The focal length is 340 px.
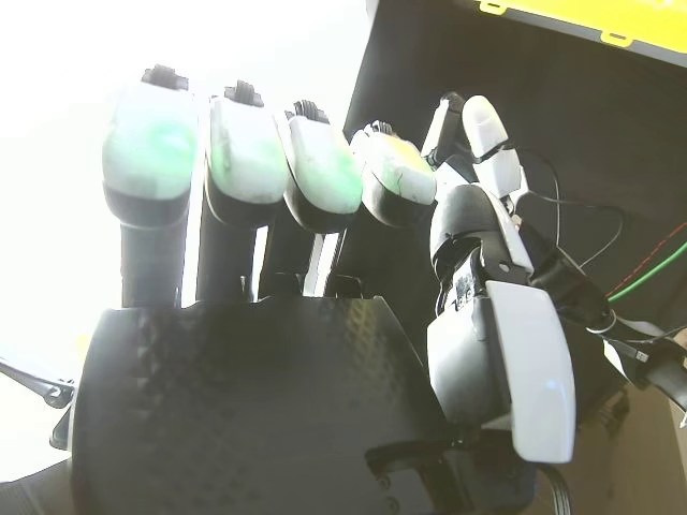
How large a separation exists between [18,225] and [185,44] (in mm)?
232

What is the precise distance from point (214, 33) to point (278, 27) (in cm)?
8.7

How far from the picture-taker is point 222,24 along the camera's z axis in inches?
13.68

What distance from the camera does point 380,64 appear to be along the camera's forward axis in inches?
21.18

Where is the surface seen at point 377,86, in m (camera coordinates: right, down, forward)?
(0.052, -0.310, 0.550)

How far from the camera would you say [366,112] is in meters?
0.56

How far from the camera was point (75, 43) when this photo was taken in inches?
10.49

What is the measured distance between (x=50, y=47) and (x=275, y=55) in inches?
9.11

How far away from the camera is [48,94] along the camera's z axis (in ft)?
0.88

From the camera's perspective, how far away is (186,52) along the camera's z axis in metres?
0.34

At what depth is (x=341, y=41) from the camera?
47.1 centimetres

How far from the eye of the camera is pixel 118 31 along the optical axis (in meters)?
0.28

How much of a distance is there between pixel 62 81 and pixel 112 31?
0.06m

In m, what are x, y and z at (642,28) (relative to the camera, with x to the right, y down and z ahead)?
(0.289, -0.242, 0.306)

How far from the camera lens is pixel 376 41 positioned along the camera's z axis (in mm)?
516

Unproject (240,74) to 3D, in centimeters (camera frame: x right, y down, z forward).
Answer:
(-12.0, -23.3, 38.7)
